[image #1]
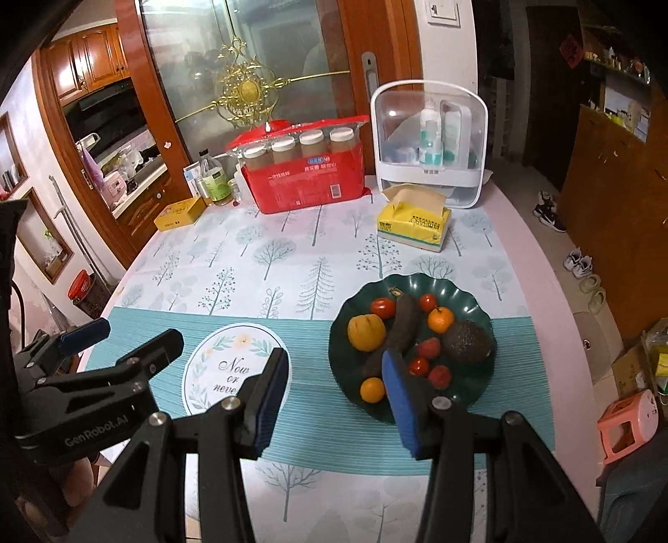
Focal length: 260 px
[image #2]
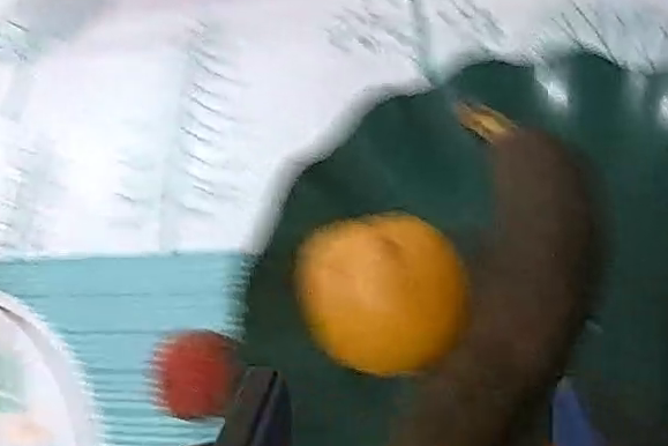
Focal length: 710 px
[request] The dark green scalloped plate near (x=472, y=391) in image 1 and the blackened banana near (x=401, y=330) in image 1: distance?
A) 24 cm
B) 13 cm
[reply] B)
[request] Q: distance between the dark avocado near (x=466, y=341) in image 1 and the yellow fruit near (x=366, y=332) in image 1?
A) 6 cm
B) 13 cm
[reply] B)
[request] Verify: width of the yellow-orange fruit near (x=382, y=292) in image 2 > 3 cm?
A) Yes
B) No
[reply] A)
